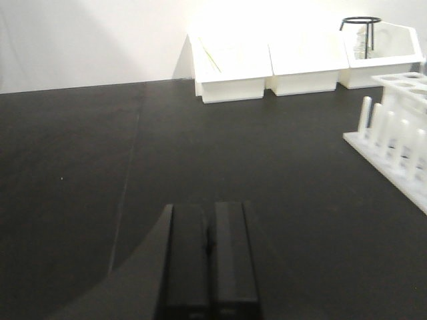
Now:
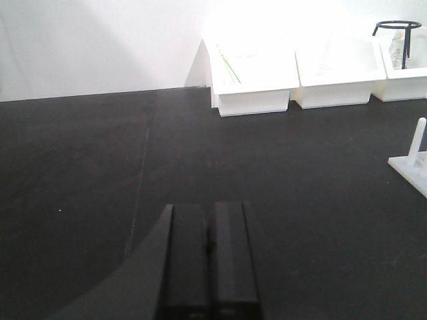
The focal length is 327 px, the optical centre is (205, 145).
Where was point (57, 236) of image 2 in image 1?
[61, 197]
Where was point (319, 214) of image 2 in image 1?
[281, 176]
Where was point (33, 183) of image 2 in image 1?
[37, 159]
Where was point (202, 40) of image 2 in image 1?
[187, 35]
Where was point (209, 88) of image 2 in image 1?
[193, 79]
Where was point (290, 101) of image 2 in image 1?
[266, 89]
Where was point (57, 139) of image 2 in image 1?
[55, 124]
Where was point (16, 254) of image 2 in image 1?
[27, 211]
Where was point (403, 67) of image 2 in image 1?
[365, 58]
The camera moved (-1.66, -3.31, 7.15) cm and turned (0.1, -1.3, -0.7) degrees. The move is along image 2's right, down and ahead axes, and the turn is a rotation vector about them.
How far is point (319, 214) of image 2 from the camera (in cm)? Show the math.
In image 1: (281, 176)
Lens distortion: small
Corrected for the turn = (281, 176) rotated by (-0.1, 1.3, 0.7) degrees = (288, 178)
Parallax in y = 178 − 214 = -36 px
Pixels from centre = 178 − 145 = 33 px
Depth = (focal length × move down − pixels from centre × move ahead) / parallax = (327 × (-3.31) − 33 × 7.15) / (-36) = (-1082.37 − 235.95) / (-36) = -1318.32 / (-36) = 36.6 cm
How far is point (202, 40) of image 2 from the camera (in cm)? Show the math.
In image 1: (187, 35)
Lens distortion: small
Corrected for the turn = (187, 35) rotated by (-0.1, 1.3, 0.7) degrees = (196, 36)
Parallax in x = 196 − 202 = -6 px, too small to triangulate
Depth ≈ 76.6 cm
